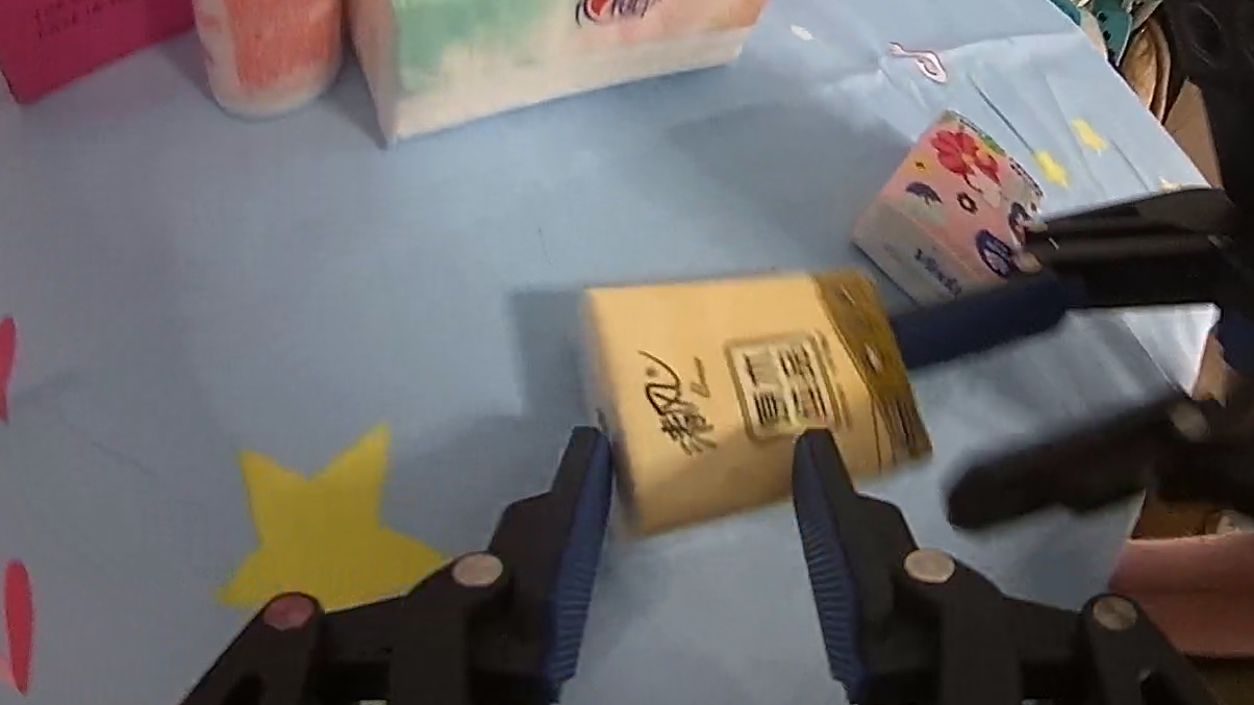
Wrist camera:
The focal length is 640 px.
need distance the blue cartoon sheet located at (x=307, y=257) to the small yellow tissue pack located at (x=755, y=384)
Measure in cm. Just the number.
11.0
How wide is the small yellow tissue pack located at (x=755, y=384), for grasping purposes? Measure in cm. Just the number.
4.9
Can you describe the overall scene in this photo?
A black gripper with ridged inner pads reaches toward a yellow pack with dark Chinese lettering on a light blue surface decorated with yellow stars. A small pink floral pack sits to the right, near another dark mechanical arm. Parts of several other colourful packages are visible along the top edge.
Depth-wise, which is further back, the floral pink tissue pack located at (x=945, y=216) or the small yellow tissue pack located at (x=755, y=384)?
floral pink tissue pack
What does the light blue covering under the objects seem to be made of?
It seems to be made of a thin, flexible sheet material such as fabric or plastic.
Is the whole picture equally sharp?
No, parts of it are blurry, including the dark mechanical arm on the right.
